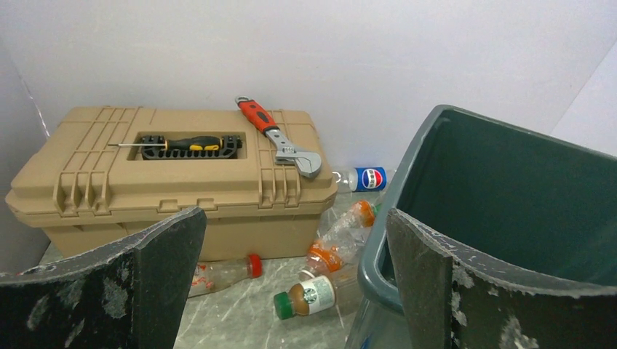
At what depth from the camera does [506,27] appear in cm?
63.4

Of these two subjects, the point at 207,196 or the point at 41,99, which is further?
the point at 41,99

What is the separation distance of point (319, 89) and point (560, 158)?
42.9cm

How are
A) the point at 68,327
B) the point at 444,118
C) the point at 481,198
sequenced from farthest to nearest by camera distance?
the point at 481,198
the point at 444,118
the point at 68,327

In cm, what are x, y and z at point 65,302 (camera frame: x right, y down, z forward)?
(-5.0, 2.6, 6.4)

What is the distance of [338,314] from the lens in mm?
528

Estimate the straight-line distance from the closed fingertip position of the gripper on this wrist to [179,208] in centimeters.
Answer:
33.1

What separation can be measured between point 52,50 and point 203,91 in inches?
9.91

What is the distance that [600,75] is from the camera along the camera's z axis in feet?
2.355

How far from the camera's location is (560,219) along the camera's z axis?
400 millimetres

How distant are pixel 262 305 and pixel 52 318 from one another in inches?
19.70

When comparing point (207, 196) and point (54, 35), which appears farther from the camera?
point (54, 35)

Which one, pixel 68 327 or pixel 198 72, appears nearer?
pixel 68 327

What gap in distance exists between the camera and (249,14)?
21.53 inches

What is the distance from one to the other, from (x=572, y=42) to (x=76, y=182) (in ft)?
3.167

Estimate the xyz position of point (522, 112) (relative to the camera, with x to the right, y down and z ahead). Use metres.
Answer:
(0.537, -0.161, 0.776)

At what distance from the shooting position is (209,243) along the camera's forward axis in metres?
0.527

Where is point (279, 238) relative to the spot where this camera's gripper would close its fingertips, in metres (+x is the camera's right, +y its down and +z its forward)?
(-0.043, 0.092, 0.402)

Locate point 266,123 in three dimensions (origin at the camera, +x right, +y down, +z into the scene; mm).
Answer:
(-69, -88, 526)

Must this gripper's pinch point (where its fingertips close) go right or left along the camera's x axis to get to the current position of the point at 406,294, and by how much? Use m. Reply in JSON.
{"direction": "right", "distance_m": 0.044}

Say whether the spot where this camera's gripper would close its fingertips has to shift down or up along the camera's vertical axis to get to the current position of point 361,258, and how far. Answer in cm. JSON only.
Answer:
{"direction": "down", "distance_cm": 3.5}

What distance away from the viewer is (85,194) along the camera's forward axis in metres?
0.406

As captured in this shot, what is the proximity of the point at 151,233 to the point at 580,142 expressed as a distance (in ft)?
3.220

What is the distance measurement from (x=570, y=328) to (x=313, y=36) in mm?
612

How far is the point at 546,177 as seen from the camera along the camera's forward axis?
385 millimetres

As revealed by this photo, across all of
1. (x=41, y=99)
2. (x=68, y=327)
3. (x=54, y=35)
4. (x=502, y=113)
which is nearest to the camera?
(x=68, y=327)

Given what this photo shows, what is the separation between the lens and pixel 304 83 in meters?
0.643
